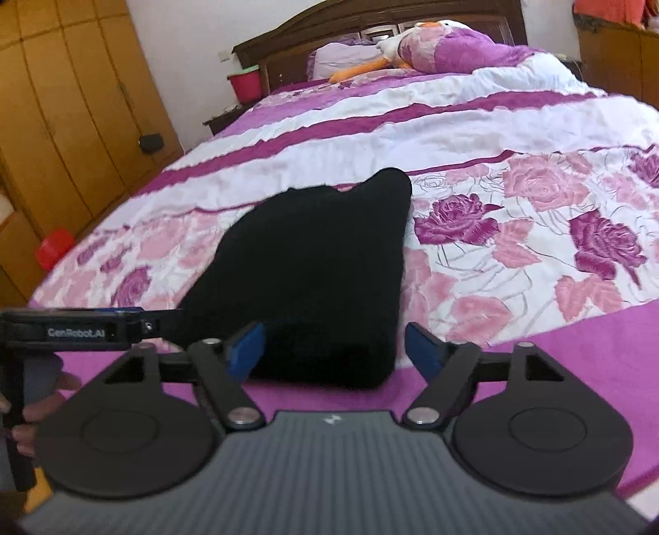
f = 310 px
Q1. Give me the range from the camera to the red bucket located at (245, 84). Report lengths in mm. Just the number.
A1. 1901

Q2. Give me the range from the camera to the bed located at (515, 124). Report lengths in mm. Just the number.
A2. 413

Q3. Give me the range from the camera to pixel (400, 208). Report lengths in mm. Just the number.
A3. 292

Q4. Give me the range from the camera to pixel (143, 105). Report lengths in mm. Just the number.
A4. 2067

Q5. Give me the range from the camera to pixel (594, 246). Report lengths in mm. Just the number.
A5. 203

Q6. Give me the range from the camera to pixel (162, 210). Report lengths in mm. Just the number.
A6. 592

Q7. Compute the depth of pixel (173, 182) in camera coordinates. Report lengths in mm. Just the number.
A7. 817

Q8. The bed located at (515, 124) and the red bucket located at (245, 84): distance, in mm? Just the number.
A8. 2026

